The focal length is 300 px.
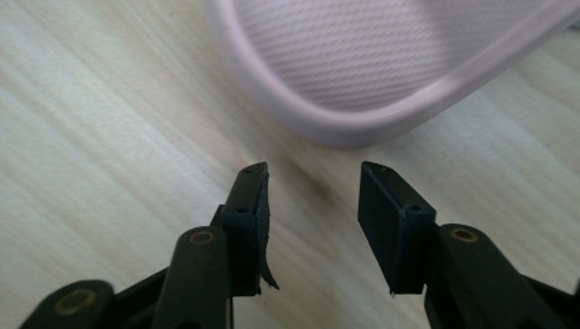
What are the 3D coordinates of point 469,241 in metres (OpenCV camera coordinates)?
(0.040, 0.017, 0.066)

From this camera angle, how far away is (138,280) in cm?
12.2

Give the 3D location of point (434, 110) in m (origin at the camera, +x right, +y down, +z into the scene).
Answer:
(0.058, -0.022, 0.119)

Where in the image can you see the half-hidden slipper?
[382,62]

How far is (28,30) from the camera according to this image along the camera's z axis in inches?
4.35

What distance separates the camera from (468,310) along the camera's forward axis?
53 mm

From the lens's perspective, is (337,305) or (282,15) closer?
(282,15)

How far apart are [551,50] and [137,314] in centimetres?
17.0

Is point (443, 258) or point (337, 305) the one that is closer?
point (443, 258)

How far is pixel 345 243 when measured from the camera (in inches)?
4.90

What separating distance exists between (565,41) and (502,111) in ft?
0.121

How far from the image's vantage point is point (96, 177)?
117mm

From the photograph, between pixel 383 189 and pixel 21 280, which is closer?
pixel 383 189

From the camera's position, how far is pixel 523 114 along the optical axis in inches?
4.82

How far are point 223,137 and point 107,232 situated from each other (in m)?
0.061

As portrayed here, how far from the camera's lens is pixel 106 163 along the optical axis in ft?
0.382

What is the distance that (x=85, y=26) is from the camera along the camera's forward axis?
0.111 m

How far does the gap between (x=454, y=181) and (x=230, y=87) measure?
10.0cm
